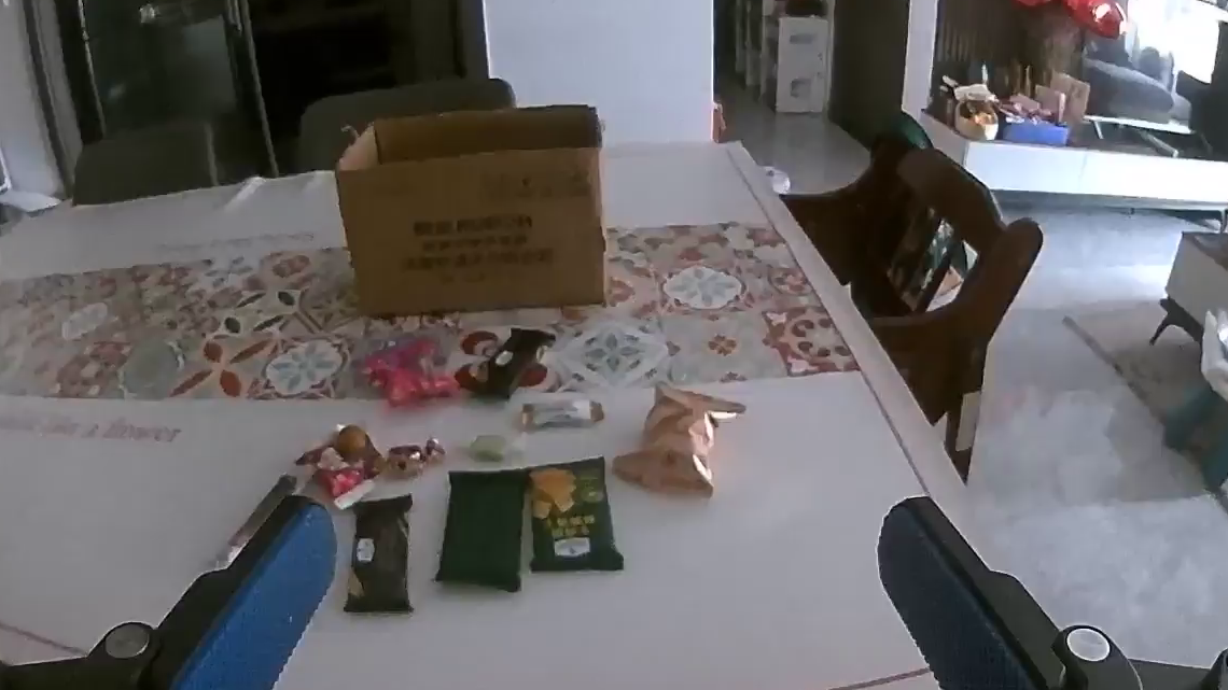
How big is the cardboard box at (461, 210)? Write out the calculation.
True span ≈ 22.3 cm
Edges: (342, 217), (601, 203)
Apparent span = √((601 − 342)² + (217 − 203)²) = 259 px
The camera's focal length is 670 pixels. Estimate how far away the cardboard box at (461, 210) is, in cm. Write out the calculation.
Distance = focal length × true span / apparent span = 670 × 22.3 / 259 = 57.7 cm
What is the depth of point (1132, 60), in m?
2.24
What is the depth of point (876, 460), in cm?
41.6
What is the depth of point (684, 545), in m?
0.37
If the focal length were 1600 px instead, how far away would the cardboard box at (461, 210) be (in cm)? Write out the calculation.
Distance = focal length × true span / apparent span = 1600 × 22.3 / 259 = 137.8 cm
